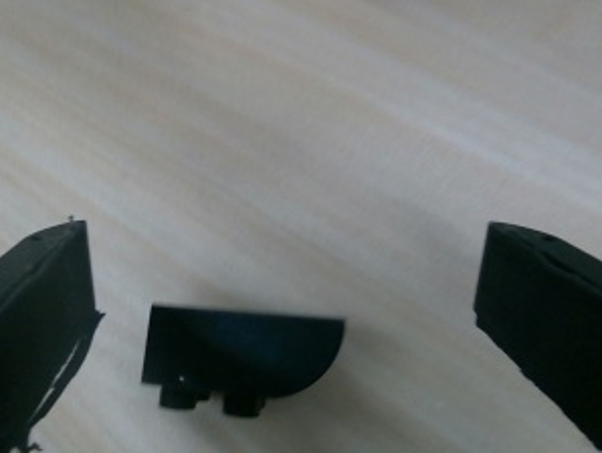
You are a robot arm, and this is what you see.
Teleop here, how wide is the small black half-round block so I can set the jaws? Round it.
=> 1 inch.
